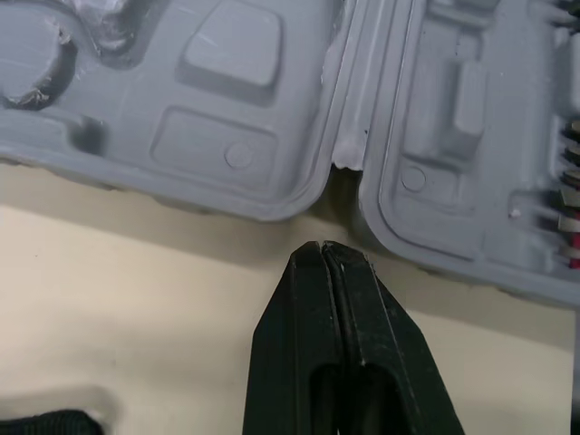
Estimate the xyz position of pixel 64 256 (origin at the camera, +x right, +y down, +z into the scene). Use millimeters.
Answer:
(-61, 10, 94)

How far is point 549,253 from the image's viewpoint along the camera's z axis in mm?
106

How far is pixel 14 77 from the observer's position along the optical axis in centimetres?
9.1

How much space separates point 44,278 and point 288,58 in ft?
0.299

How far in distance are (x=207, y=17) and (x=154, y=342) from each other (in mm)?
94

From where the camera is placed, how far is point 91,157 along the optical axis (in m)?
0.082

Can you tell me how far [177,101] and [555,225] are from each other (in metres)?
0.118

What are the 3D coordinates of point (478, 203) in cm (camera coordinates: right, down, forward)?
(5.6, -0.4, 10.7)

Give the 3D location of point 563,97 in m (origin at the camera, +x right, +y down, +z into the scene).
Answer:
(0.086, -0.039, 0.113)

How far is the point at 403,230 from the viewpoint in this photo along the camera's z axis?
3.43 inches

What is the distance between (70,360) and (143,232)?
0.121 ft

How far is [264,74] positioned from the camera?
104mm

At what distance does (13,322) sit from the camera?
0.090m

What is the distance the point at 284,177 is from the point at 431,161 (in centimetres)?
4.4

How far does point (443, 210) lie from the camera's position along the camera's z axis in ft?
0.340

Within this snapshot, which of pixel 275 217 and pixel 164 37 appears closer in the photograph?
pixel 275 217

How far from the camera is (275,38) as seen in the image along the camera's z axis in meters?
0.107

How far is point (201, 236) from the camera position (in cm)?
9.9

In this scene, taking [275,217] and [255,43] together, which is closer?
[275,217]

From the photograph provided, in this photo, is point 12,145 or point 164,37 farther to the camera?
point 164,37

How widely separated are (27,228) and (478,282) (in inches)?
4.64
